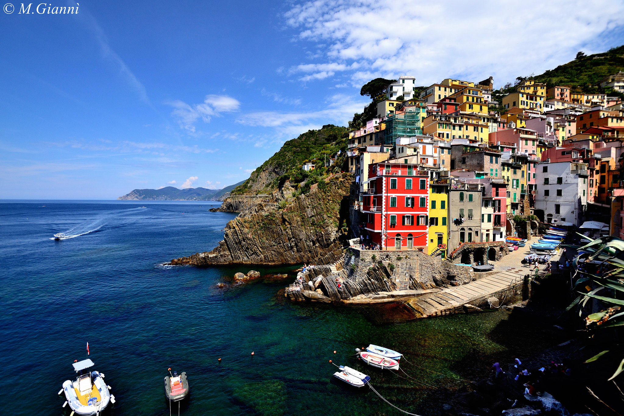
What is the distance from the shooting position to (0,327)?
3394cm

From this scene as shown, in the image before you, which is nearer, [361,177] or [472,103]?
[361,177]

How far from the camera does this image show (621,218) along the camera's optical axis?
97.8ft

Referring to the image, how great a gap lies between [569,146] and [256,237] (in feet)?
223

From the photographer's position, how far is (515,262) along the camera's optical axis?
1588 inches

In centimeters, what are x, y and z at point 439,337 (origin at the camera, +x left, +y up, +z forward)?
(-1305, -1325, 2858)

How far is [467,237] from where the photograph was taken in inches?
1713

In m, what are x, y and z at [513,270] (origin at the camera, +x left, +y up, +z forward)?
(-26.96, -8.33, 37.50)

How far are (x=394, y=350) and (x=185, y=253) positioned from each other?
59.0 m

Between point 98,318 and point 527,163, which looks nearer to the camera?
point 98,318

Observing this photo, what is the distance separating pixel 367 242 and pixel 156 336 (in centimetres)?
3092

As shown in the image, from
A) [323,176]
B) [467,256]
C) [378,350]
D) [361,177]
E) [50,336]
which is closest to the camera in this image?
[378,350]

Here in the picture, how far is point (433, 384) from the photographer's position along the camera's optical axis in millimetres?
22359

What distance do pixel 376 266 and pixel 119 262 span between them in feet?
184

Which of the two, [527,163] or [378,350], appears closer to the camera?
[378,350]

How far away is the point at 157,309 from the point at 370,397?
30.5 metres

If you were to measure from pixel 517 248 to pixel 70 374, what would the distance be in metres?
59.8

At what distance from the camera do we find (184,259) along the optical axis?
60406 millimetres

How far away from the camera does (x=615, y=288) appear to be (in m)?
13.1

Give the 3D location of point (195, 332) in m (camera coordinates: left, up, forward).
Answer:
(13.28, -14.23, 31.89)

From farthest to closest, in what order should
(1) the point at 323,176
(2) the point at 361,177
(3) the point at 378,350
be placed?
(1) the point at 323,176 → (2) the point at 361,177 → (3) the point at 378,350

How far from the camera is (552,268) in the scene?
35.0m

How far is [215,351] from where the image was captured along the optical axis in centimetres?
2844
